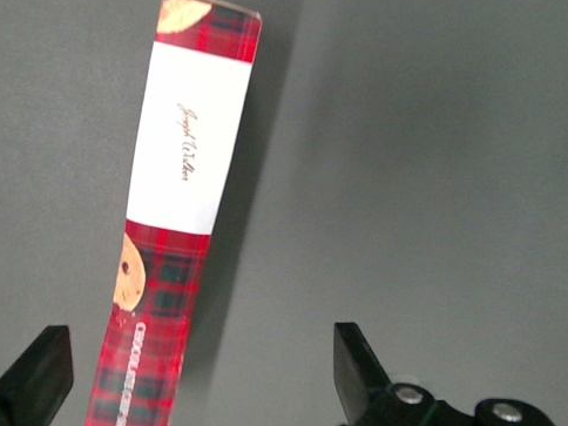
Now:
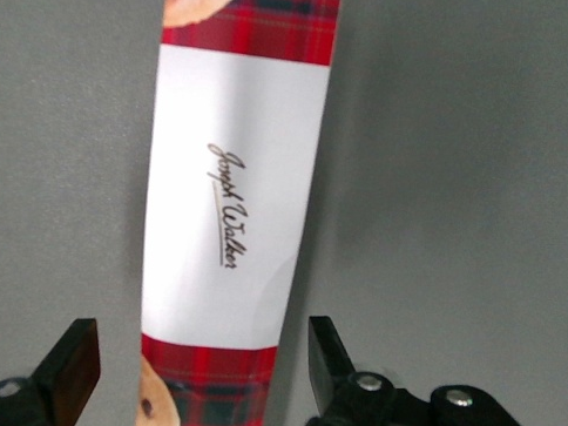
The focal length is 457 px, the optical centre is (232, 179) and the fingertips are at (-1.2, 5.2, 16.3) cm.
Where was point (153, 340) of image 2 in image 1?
[133, 222]
